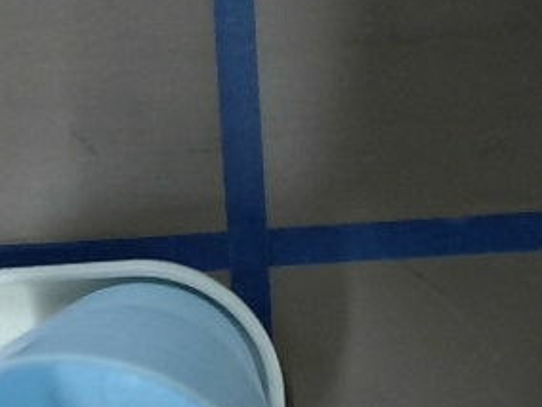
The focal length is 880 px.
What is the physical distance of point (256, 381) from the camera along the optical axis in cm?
20.6

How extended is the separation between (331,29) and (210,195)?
0.164ft

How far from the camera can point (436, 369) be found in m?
0.228

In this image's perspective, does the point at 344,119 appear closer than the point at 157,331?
No

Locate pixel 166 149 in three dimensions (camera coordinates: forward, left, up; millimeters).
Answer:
(218, 26, 13)

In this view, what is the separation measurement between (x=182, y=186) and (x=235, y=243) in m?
0.020

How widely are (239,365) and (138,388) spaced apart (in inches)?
1.74

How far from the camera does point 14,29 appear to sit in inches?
8.36

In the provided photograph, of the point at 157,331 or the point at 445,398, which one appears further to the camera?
the point at 445,398

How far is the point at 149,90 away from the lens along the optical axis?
0.706ft

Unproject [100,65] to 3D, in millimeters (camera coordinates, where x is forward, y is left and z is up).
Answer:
(214, 41, 33)

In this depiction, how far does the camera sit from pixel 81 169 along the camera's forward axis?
8.62 inches

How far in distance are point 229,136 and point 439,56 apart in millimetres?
54

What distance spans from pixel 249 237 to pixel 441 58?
0.064 m

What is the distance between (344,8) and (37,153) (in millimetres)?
83

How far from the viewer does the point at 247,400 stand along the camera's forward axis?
0.182 metres

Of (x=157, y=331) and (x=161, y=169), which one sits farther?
(x=161, y=169)

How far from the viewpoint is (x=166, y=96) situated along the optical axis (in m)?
0.215

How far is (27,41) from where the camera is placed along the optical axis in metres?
0.213

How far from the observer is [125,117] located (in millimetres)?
216

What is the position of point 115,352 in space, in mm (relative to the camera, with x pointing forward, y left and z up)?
(163, 29, -27)
